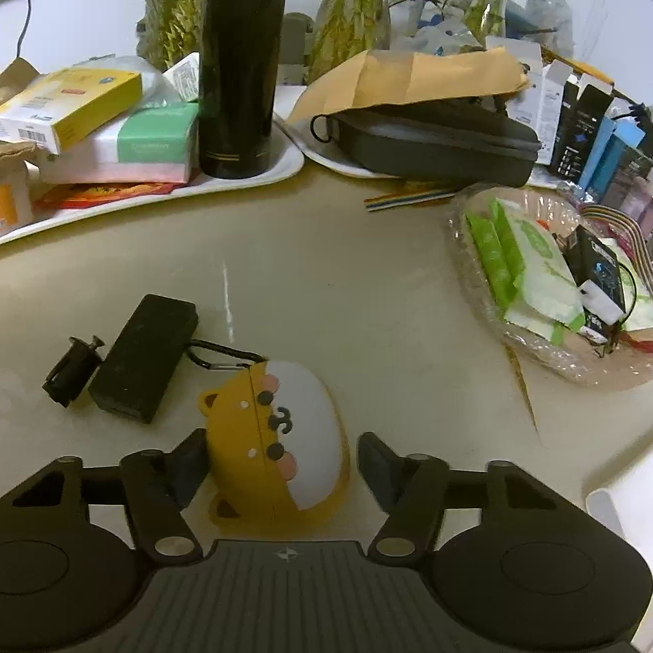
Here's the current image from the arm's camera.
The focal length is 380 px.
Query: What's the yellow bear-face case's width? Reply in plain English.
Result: To fit around the yellow bear-face case, the fingers should spread 1.8 inches.
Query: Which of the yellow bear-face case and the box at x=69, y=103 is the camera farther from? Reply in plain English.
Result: Ranking the yellow bear-face case and the box at x=69, y=103 by depth, the farther comes out as the box.
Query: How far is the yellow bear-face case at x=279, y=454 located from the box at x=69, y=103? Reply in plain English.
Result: The 3D distance between the yellow bear-face case at x=279, y=454 and the box at x=69, y=103 comes to 11.3 inches.
